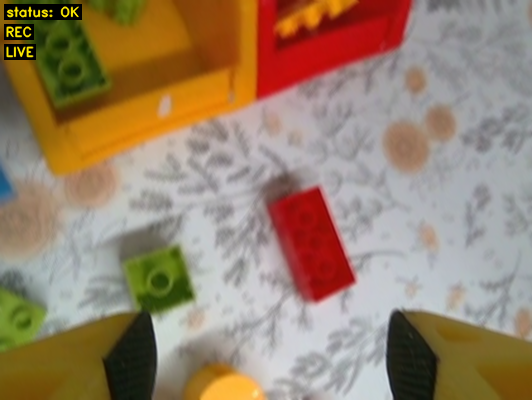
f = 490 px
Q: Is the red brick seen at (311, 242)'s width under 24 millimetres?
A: No.
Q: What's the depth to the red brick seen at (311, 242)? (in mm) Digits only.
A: 297
